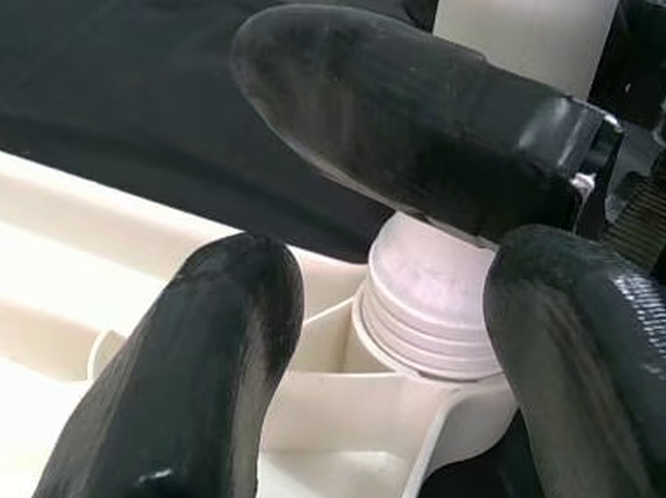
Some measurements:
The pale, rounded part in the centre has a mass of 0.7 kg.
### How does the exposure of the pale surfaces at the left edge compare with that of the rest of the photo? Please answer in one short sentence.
The pale surfaces at the left edge are overexposed, whereas most of the rest of the photo is not.

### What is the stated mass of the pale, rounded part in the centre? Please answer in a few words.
0.7 kg

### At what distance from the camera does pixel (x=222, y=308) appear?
7.2 cm.

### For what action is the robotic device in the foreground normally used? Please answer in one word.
Grasping

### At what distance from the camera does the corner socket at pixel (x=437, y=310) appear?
17.3 cm.

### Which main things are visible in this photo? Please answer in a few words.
Black gripper fingers, white moulded plastic, a white ribbed cylindrical part, black fabric

